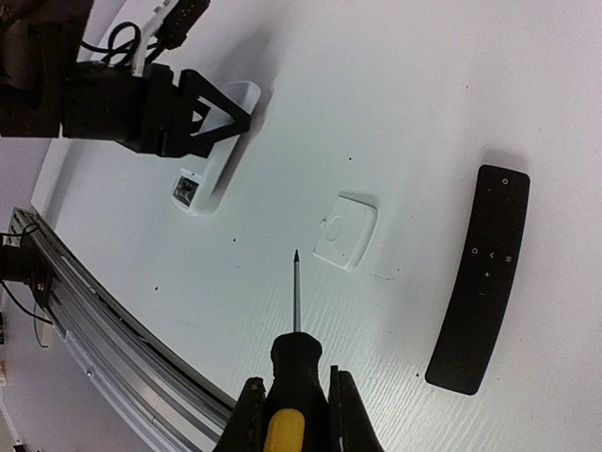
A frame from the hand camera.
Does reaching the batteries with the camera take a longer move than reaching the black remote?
yes

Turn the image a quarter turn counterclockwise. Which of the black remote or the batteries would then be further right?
the black remote

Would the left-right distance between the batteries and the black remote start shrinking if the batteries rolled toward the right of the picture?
yes

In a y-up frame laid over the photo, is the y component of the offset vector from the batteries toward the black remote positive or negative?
negative

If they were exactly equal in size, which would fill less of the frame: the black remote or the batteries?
the batteries

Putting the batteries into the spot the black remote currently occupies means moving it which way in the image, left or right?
right

